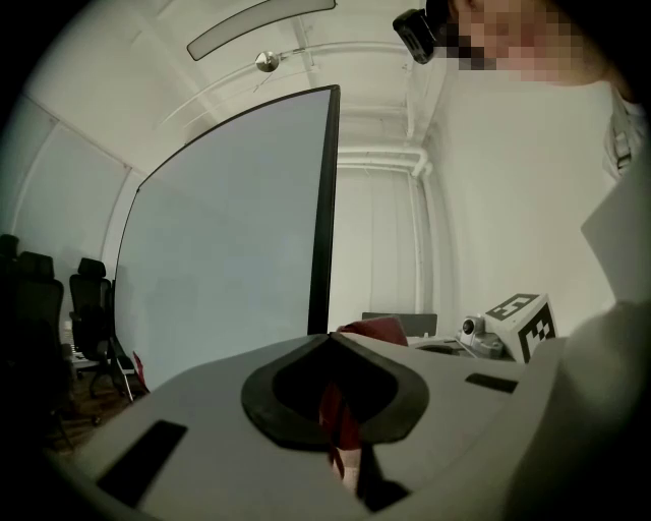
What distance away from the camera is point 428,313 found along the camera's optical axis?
4.627ft

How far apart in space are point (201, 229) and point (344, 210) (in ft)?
5.948

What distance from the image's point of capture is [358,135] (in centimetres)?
196.5

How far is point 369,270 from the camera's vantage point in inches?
68.19

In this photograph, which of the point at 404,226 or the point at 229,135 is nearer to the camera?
the point at 229,135

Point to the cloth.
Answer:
(331, 413)

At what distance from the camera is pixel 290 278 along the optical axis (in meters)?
0.178

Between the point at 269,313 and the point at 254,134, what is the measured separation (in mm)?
350

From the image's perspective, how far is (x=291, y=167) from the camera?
0.210 metres

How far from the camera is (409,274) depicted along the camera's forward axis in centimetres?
165.3

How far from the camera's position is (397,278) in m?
1.671

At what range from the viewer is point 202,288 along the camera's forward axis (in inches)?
8.28

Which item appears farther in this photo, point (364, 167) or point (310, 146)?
point (364, 167)

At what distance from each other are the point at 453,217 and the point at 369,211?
41.27 inches

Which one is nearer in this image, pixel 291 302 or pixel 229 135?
pixel 291 302

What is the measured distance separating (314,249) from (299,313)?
7.6cm

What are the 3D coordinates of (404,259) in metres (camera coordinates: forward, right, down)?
(1.692, 0.909, 0.012)

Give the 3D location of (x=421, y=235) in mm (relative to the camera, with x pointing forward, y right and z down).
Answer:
(1628, 1112, -276)
